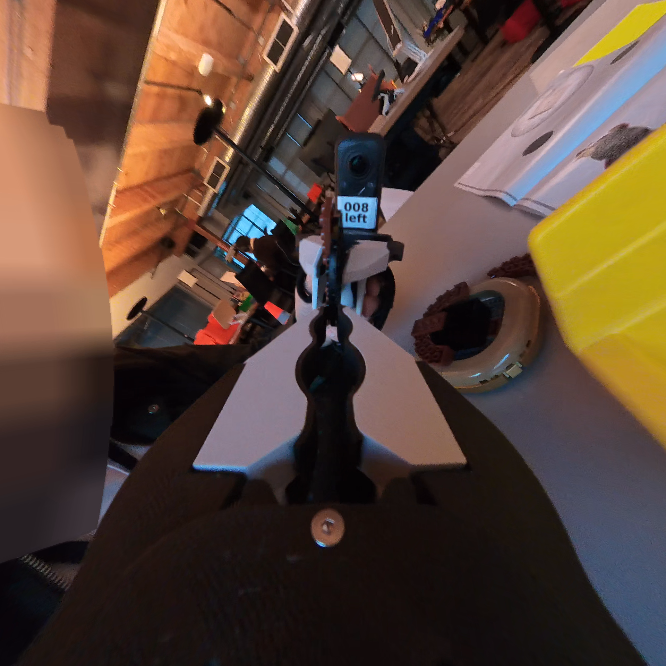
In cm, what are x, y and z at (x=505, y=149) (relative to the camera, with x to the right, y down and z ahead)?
(23.0, -24.4, 37.2)

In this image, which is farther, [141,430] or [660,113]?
[141,430]

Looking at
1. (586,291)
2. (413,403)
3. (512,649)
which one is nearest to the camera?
(512,649)

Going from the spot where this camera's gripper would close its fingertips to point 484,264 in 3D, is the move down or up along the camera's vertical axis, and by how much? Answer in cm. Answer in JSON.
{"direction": "up", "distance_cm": 5.4}

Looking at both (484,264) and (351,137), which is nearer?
(351,137)

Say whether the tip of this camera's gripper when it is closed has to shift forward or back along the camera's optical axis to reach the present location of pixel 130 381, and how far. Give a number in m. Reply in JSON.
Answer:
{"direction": "forward", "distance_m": 0.208}

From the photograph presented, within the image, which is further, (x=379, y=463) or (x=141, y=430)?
(x=141, y=430)

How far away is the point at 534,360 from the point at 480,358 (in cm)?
3.1

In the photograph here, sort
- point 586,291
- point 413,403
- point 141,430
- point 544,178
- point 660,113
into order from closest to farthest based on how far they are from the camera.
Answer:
point 413,403
point 586,291
point 660,113
point 544,178
point 141,430

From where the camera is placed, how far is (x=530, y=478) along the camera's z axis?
62mm

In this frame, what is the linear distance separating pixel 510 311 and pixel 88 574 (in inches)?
8.79

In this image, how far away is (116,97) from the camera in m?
2.763

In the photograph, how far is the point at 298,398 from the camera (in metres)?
0.082

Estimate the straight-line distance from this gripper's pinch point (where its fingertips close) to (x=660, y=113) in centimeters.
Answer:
28.7

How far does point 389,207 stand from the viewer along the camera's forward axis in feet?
5.115

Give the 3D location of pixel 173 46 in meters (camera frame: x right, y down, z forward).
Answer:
(-2.012, -3.611, 3.519)

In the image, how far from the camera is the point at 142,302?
439.4 centimetres

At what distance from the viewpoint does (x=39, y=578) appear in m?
0.220

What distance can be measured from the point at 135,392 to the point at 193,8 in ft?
17.836

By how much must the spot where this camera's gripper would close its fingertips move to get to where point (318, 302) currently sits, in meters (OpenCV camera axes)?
(-0.009, -0.010, 0.059)

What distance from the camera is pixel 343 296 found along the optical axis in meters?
0.194

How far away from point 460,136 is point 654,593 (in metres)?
3.672

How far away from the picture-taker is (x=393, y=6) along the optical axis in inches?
183.69

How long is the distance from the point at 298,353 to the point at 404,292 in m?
0.303

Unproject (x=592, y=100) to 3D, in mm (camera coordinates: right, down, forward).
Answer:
(238, -213, 256)

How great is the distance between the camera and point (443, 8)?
163.78 inches

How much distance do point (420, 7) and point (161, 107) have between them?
4.648 metres
